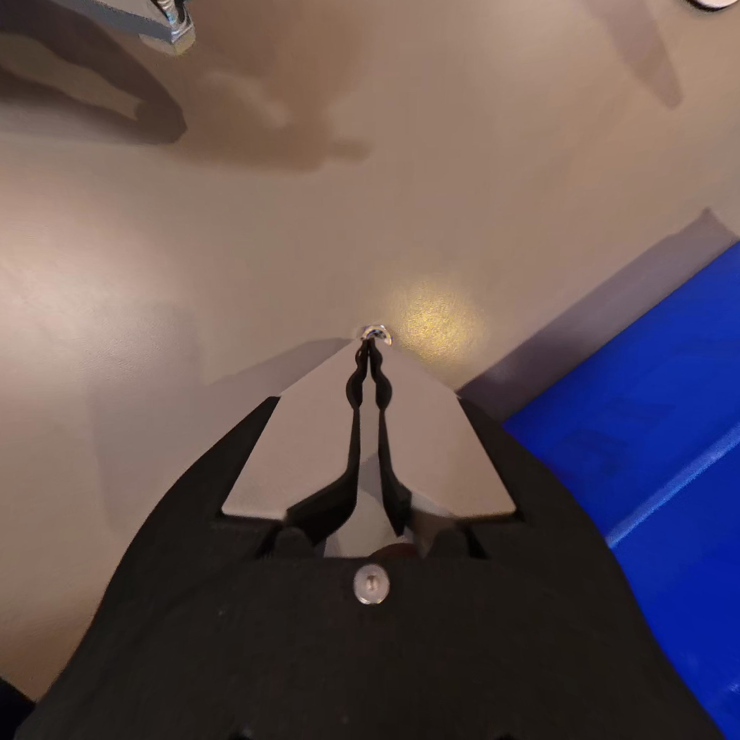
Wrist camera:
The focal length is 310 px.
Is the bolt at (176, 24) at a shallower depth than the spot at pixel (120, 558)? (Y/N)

Y.

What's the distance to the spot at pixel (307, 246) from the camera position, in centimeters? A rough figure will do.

16 cm.

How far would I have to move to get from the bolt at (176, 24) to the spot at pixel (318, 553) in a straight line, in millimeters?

224 mm.

